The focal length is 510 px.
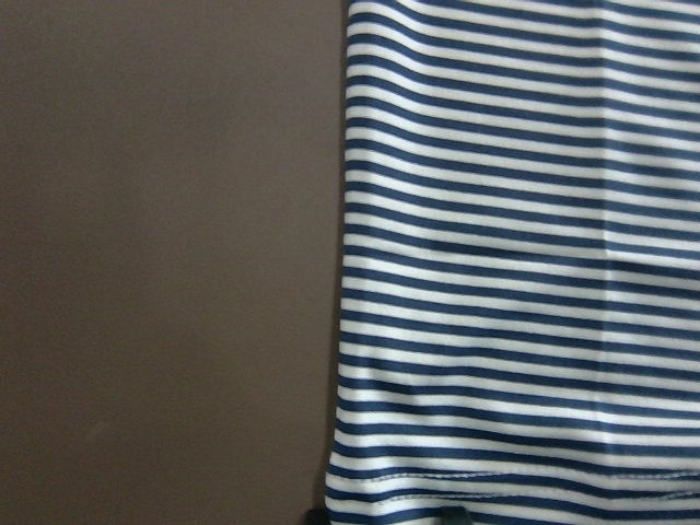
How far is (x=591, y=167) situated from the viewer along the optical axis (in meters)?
0.156

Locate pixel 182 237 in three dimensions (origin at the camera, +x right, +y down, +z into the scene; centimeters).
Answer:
(-5.0, -0.8, 15.2)

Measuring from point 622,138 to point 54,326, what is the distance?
18.0 centimetres

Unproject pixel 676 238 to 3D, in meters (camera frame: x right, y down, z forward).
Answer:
(0.100, -0.008, 0.155)

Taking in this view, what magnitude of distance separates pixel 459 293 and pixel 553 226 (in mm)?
35

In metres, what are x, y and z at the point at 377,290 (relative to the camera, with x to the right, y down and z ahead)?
(0.008, 0.007, 0.151)

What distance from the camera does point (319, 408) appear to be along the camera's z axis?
0.151 meters

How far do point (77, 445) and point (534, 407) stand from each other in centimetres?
13.5

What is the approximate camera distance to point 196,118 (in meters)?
0.153

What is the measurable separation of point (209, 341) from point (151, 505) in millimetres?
50

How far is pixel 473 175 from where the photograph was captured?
155mm

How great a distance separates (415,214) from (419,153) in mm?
19

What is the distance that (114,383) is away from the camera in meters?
0.149

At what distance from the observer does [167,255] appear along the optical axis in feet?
0.496

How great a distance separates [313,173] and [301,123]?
0.051ft

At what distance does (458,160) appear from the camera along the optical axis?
155 mm

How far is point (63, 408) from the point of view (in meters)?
0.149

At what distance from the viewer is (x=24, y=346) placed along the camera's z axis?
0.489ft
